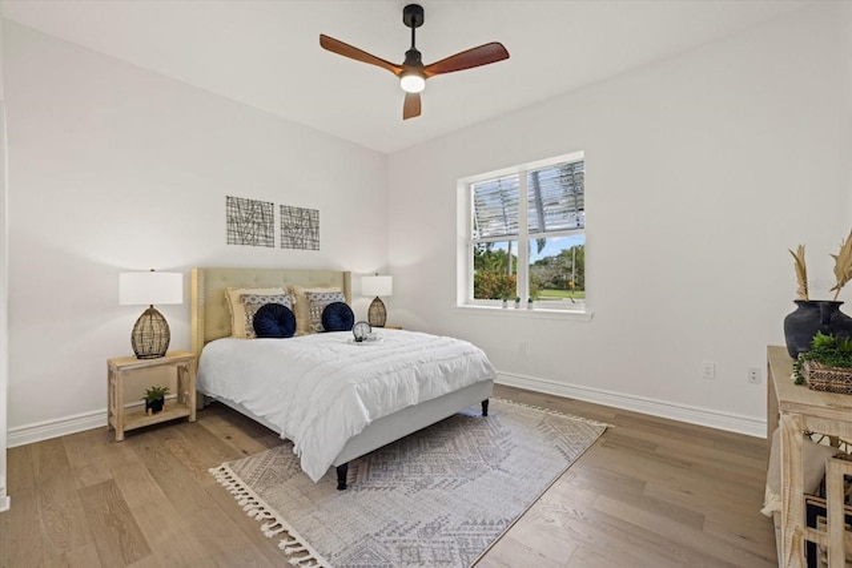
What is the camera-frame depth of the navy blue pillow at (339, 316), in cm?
373.0
